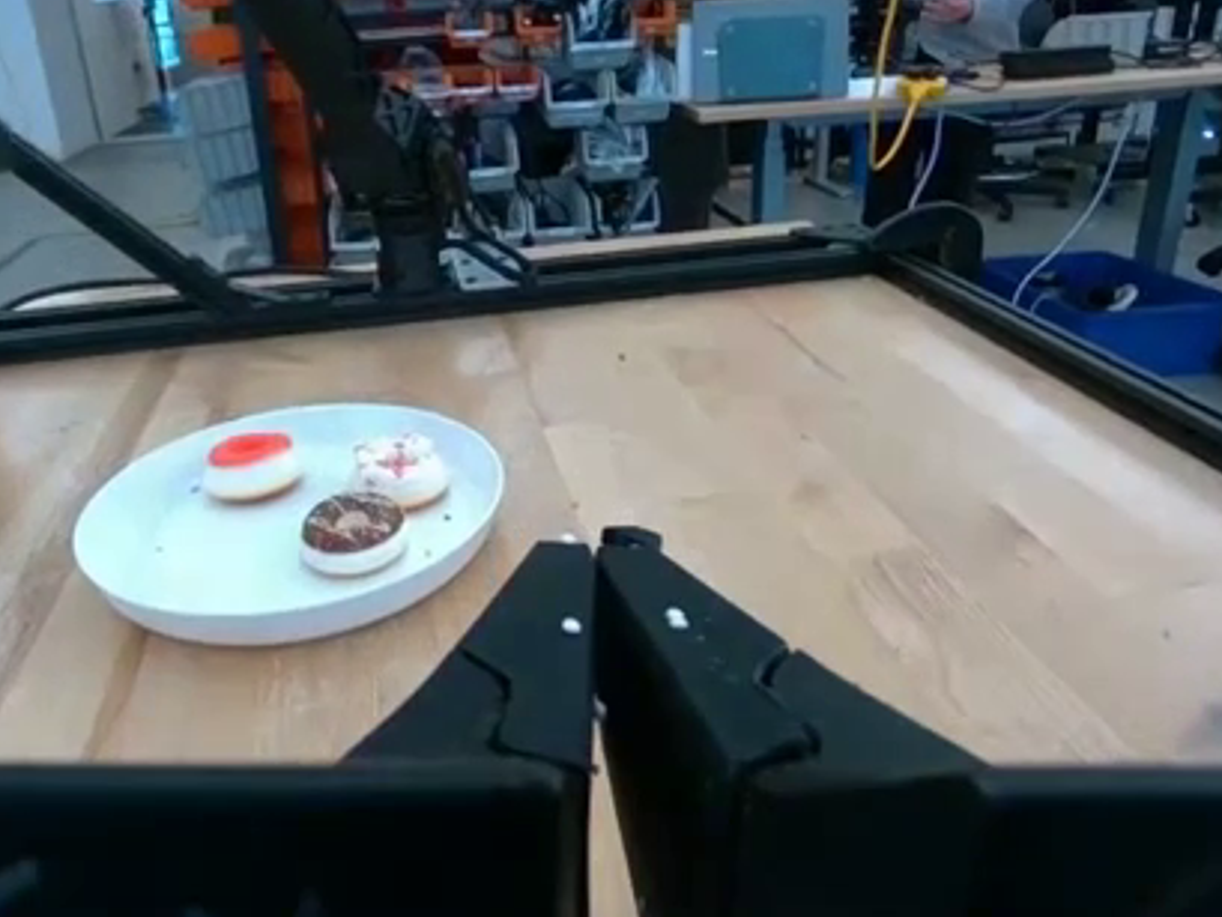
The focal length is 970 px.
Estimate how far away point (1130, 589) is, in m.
0.37
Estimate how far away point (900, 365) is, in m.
0.60
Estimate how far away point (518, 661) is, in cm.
7.3
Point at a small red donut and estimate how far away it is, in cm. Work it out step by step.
Position in the image: (246, 455)
Opposite edges: (205, 478), (298, 455)
Size in the image = √((298 − 205)² + (478 − 455)²) = 96 px
True size ≈ 4.6 cm
Distance = focal length × true size / size in the image = 970 × 4.6 / 96 = 46.5 cm
